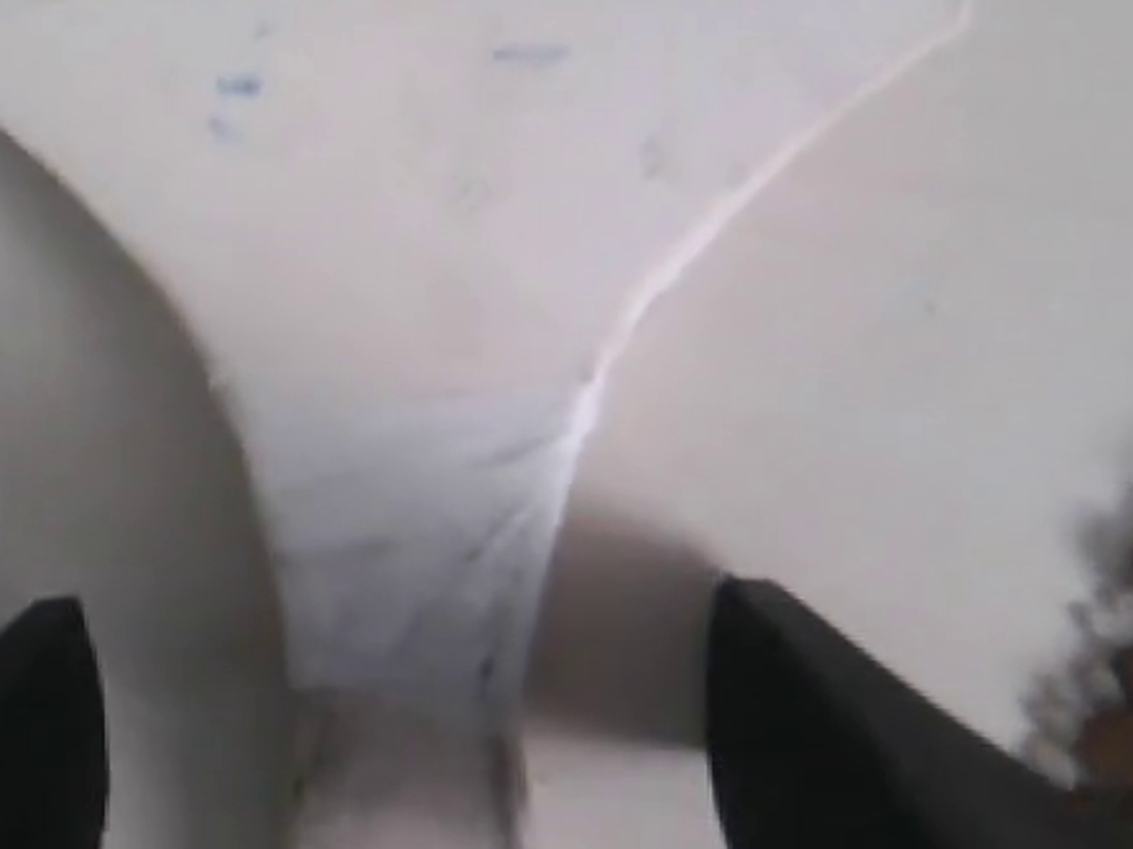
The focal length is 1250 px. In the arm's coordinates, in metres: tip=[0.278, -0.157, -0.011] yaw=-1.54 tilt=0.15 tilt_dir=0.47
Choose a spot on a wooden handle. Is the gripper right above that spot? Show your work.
Wooden handle: at (396, 302)
Going straight down, the gripper lands at: (408, 680)
Offset right in the picture ≈ -0.002 m
Offset up in the picture ≈ 0.037 m
Picture right, in the arm's axes = (cos(yaw), sin(yaw)) = (cos(-1.54), sin(-1.54)) = (0.031, -1.000)
Picture up, in the arm's axes = (-sin(yaw), cos(yaw)) = (1.000, 0.031)
Move = offset right × picture right + offset up × picture up = -0.002 × (0.031, -1.000) + 0.037 × (1.000, 0.031) = (0.037, 0.003) m
New position = tip + move = (0.278, -0.157) + (0.037, 0.003) = (0.315, -0.154) m
Distance to move = √(0.037² + 0.003²) = 0.037 m
Lined up (within 0.02 m)? 0.037 ≥ 0.02, so no
